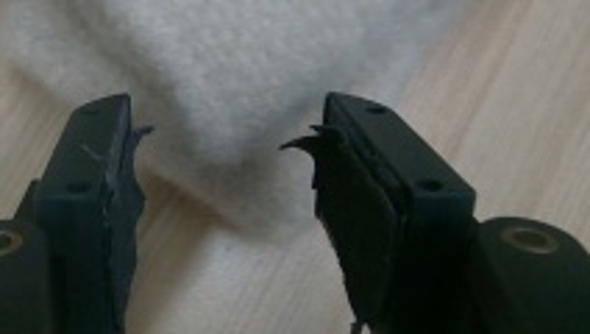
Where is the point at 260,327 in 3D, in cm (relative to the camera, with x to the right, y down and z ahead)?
(-0.8, 3.5, 13.4)

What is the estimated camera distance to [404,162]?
0.085 meters

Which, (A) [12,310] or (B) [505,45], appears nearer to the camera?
(A) [12,310]

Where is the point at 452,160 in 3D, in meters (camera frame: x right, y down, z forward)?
(0.037, -0.002, 0.155)

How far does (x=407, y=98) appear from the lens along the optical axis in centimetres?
15.1

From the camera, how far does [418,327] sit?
0.084 meters

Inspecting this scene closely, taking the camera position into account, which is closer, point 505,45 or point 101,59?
point 101,59

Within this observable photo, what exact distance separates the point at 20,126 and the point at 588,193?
0.469ft

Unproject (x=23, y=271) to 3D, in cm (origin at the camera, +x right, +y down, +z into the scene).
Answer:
(-3.1, 1.2, 6.4)

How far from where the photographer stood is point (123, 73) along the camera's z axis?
0.110m

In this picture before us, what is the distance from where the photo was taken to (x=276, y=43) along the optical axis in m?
0.115

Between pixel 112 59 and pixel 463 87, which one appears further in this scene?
pixel 463 87

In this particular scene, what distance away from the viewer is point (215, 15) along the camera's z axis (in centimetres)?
11.1

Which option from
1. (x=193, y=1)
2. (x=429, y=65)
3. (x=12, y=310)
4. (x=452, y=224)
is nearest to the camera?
(x=12, y=310)

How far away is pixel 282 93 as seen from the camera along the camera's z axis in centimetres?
11.1

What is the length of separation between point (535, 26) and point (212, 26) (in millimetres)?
94

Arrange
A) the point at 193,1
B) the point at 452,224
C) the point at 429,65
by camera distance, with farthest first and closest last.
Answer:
the point at 429,65 > the point at 193,1 > the point at 452,224

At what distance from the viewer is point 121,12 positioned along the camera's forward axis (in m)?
0.108

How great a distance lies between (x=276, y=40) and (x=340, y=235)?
41 millimetres

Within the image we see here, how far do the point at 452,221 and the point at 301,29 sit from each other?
0.173ft

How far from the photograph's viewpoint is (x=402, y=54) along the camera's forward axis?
146 mm

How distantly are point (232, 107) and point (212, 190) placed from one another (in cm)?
2.0
